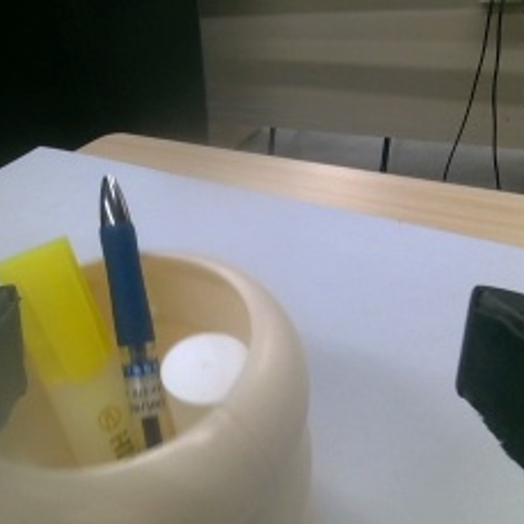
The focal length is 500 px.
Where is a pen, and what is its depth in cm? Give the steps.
Position in the image: (117, 234)
Opposite edges: (112, 315), (148, 308)
Apparent size = √((148 − 112)² + (315 − 308)²) = 37 px
True size ≈ 1.0 cm
Distance = focal length × true size / apparent size = 500 × 1.0 / 37 = 13.5 cm
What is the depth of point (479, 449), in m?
0.194
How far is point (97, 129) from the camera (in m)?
1.170
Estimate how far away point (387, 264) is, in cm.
29.3
